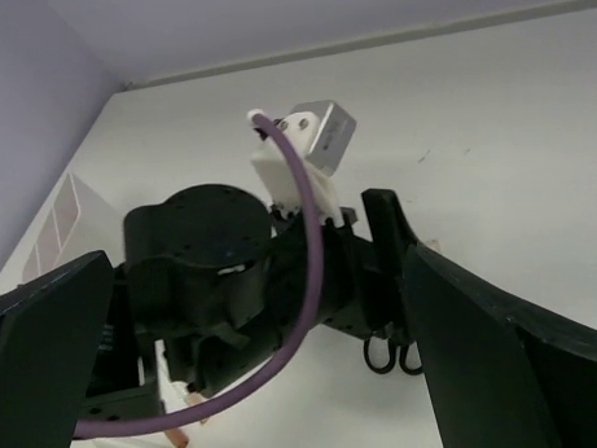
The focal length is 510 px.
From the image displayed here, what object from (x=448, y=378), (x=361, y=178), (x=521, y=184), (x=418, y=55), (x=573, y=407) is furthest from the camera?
(x=418, y=55)

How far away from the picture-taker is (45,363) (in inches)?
4.20

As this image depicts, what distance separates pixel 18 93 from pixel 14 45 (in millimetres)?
80

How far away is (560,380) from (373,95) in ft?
1.870

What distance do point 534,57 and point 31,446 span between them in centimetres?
56.5

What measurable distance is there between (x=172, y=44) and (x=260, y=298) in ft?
2.375

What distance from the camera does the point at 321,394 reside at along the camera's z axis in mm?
437

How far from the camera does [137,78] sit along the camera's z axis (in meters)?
0.969

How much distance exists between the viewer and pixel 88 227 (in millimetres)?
531

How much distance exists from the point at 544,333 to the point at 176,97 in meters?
0.818

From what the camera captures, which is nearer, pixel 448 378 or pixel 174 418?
pixel 448 378

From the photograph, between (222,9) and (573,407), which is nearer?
(573,407)

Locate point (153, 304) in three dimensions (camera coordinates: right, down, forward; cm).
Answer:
(-6.8, 3.8, 23.9)

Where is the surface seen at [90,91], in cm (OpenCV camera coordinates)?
(-39.8, -25.3, 94.2)

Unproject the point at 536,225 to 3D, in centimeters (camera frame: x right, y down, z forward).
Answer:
(19.6, 0.1, 43.0)

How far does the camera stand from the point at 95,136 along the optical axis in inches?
35.20

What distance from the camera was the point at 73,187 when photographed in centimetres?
55.3

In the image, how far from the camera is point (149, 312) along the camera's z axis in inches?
9.53

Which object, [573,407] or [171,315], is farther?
[171,315]

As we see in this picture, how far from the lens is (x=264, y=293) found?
0.824ft

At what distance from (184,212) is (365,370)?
25.5 cm

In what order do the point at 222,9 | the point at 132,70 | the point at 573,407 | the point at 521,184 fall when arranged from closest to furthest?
the point at 573,407, the point at 521,184, the point at 222,9, the point at 132,70

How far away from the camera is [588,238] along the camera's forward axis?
0.406 m
